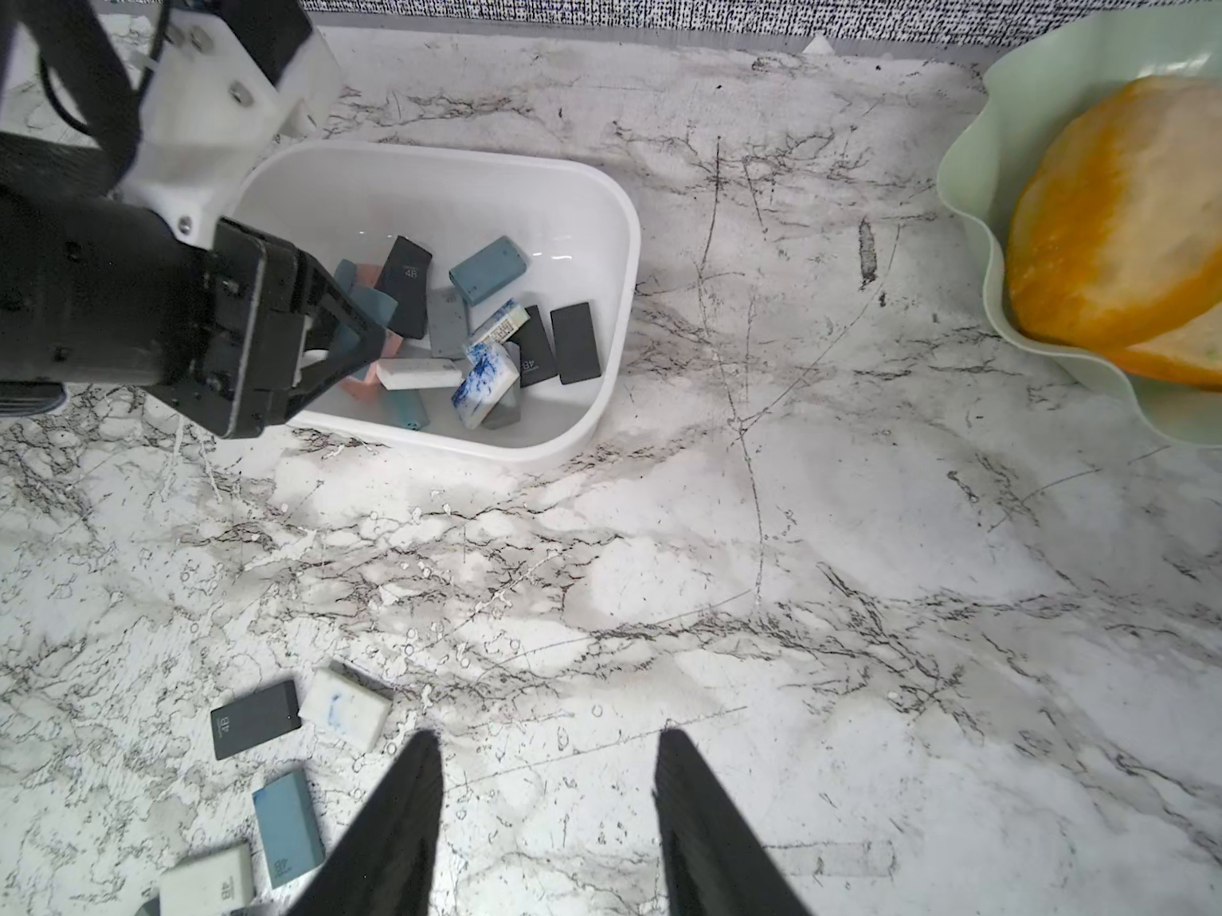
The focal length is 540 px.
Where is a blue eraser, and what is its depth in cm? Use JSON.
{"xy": [281, 804], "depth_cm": 28.0}
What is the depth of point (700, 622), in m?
0.288
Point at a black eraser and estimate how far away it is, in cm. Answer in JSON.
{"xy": [255, 718], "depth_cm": 29.5}
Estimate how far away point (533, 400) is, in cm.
33.3
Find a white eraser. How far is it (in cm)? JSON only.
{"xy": [207, 887], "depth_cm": 27.4}
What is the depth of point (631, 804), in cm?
26.9
